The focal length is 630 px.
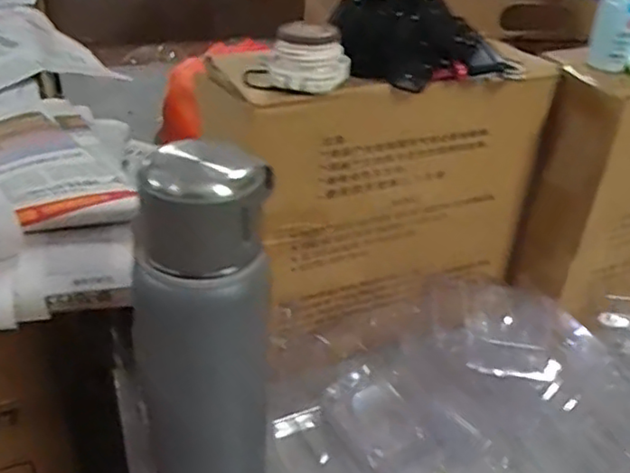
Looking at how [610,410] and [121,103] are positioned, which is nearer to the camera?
[610,410]

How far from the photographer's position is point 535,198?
60.2 centimetres

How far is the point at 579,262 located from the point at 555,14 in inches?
12.89

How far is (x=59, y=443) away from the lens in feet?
2.107

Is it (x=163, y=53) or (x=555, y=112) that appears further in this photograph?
(x=163, y=53)

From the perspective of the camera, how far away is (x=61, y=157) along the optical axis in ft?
1.830

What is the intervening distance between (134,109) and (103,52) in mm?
435

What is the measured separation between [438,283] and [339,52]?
0.845ft

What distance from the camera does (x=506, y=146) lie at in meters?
0.554

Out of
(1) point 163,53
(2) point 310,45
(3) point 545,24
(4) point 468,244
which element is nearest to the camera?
(2) point 310,45

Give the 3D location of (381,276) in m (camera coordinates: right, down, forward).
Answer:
(0.061, 0.036, 0.575)

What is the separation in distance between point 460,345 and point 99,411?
0.367m

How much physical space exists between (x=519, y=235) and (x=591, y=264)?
0.074 m

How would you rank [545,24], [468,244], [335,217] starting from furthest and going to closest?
[545,24] → [468,244] → [335,217]

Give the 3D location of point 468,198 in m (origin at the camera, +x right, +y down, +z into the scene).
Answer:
(0.140, -0.035, 0.570)

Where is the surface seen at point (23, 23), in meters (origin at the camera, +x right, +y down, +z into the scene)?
(-0.435, -0.320, 0.980)

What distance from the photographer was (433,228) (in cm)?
57.1

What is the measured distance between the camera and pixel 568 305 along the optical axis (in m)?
0.599

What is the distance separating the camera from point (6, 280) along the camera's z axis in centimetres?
43.0

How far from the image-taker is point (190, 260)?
34.3cm

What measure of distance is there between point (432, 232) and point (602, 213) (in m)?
0.154

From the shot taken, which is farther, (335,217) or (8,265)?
(335,217)

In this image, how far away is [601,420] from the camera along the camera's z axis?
553mm
